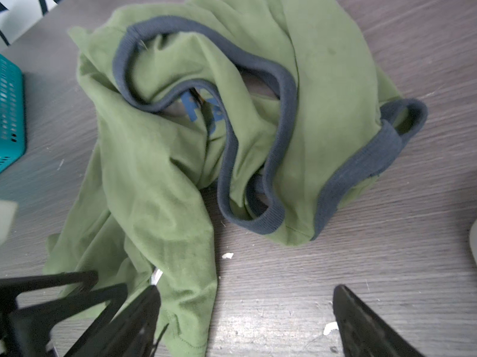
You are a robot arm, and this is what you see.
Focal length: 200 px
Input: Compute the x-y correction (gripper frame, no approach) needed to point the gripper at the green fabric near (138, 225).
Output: 100 mm left; 31 mm down
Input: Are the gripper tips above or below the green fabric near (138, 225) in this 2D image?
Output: below
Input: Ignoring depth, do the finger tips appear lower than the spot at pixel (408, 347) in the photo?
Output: no
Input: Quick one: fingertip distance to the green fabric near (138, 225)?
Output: 136 mm
